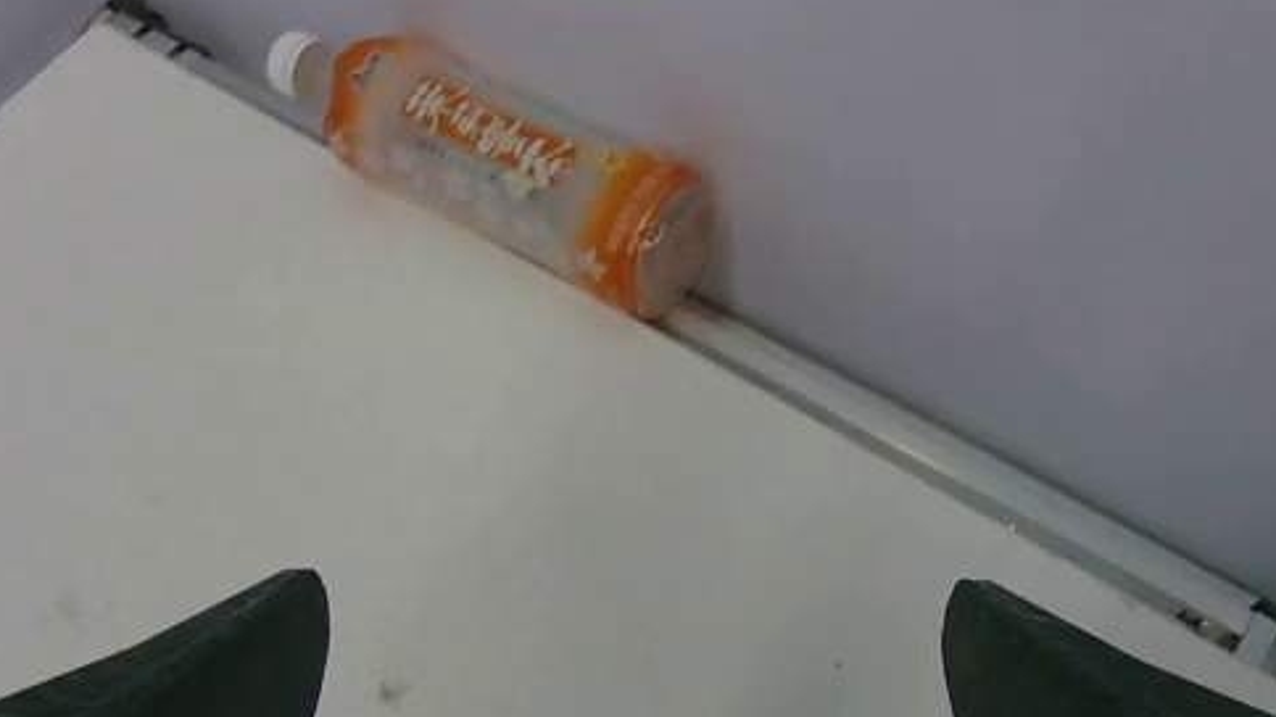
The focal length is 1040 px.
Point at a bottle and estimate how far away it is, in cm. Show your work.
Location: (610, 212)
Edge pixels: (457, 220), (521, 90)
Span in the image = sqrt((521 - 457)^2 + (220 - 90)^2) = 145 px
True span ≈ 6.1 cm
Depth = focal length * true span / span in the image = 1040 * 6.1 / 145 = 43.8 cm
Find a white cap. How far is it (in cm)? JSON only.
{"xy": [286, 51], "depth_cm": 48.2}
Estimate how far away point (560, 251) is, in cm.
42.1
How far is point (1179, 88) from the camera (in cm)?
26.0
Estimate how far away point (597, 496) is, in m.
0.41
